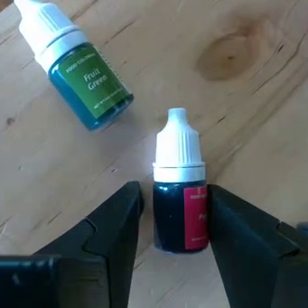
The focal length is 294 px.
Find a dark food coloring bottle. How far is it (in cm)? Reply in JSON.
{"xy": [180, 204], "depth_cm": 8.9}
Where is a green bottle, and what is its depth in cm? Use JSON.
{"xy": [81, 73], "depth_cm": 8.4}
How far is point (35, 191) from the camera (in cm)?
9.7
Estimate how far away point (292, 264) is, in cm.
5.6
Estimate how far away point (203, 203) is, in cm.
9.1
